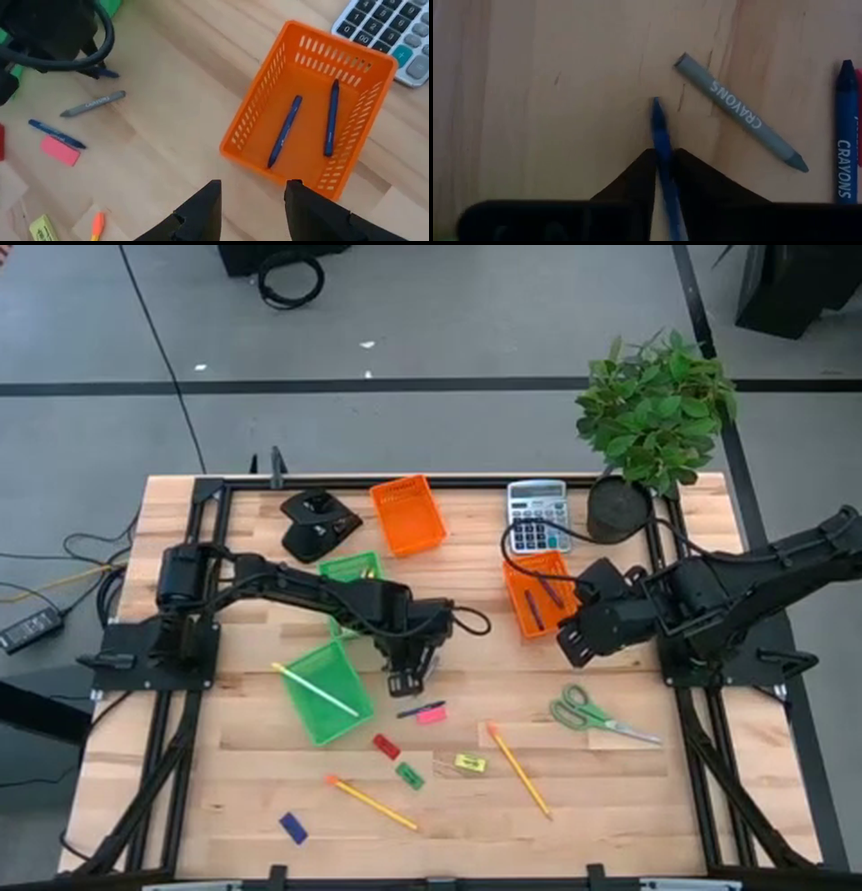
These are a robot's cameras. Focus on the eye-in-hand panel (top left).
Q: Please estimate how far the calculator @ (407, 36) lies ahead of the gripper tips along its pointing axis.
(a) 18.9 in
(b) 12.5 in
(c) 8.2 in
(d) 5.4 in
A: c
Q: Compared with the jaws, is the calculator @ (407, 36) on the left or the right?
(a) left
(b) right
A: b
